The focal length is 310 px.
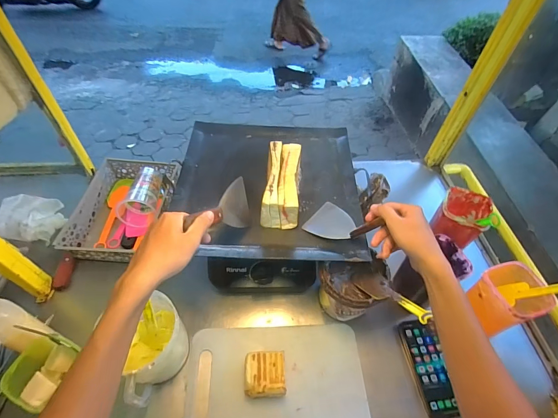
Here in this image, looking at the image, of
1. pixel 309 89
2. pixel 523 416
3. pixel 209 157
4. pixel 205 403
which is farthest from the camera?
pixel 309 89

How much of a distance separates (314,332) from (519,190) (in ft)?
4.722

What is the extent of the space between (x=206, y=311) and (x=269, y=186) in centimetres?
30.3

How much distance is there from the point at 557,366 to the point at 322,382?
1.465ft

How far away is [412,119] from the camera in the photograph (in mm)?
2236

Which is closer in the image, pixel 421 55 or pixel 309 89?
pixel 421 55

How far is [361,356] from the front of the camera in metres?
0.605

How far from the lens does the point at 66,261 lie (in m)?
0.688

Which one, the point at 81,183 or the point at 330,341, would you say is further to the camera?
the point at 81,183

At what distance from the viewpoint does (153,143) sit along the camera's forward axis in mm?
2263

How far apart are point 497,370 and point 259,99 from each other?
8.557 ft

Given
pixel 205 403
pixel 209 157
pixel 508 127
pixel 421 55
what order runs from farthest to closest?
pixel 421 55 > pixel 508 127 > pixel 209 157 > pixel 205 403

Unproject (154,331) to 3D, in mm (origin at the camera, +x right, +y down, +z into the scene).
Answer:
(-203, 200, 510)

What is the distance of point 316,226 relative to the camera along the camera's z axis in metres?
0.626

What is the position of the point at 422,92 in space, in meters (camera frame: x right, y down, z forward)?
(0.945, -0.769, 2.058)

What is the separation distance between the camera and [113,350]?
33.2 cm

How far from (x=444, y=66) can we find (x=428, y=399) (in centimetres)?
217.8

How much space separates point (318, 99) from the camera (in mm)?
2579

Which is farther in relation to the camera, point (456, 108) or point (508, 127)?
point (508, 127)

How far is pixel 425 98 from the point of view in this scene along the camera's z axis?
203.6 centimetres

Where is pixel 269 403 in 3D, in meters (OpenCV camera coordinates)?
(-0.016, 0.346, 0.554)

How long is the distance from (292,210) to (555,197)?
4.811 ft

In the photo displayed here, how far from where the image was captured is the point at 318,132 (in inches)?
32.05
